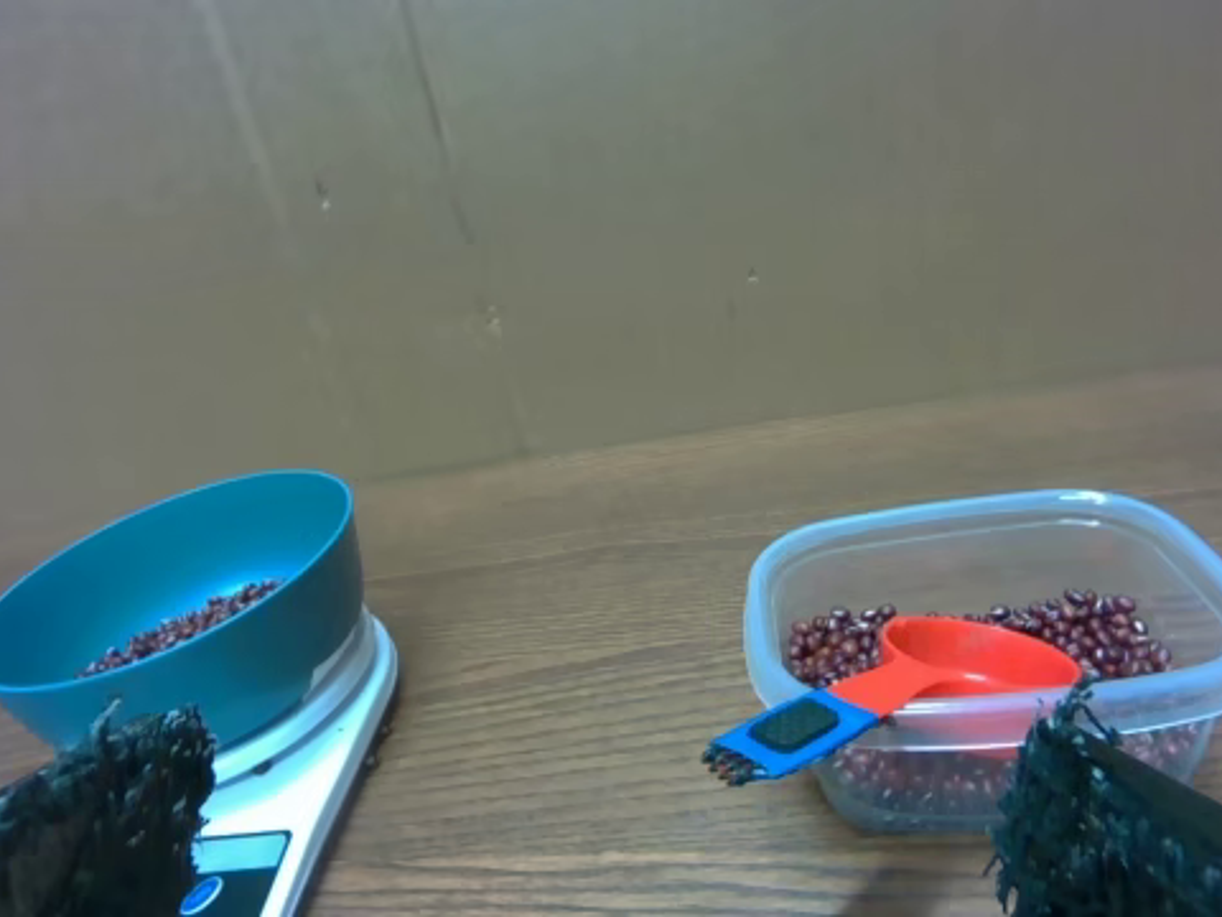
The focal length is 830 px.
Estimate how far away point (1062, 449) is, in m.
0.500
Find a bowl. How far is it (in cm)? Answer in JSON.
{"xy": [258, 526], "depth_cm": 44.5}
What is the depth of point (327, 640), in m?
0.355
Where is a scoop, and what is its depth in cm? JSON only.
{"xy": [948, 658], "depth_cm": 28.1}
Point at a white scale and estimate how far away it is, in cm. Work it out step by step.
Location: (286, 775)
Endpoints: (240, 744), (347, 798)
Size in pixels = √((347 − 240)² + (798 − 744)²) = 120 px
Real size ≈ 5.1 cm
Depth = focal length × real size / size in pixels = 830 × 5.1 / 120 = 35.3 cm
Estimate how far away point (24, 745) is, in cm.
44.6
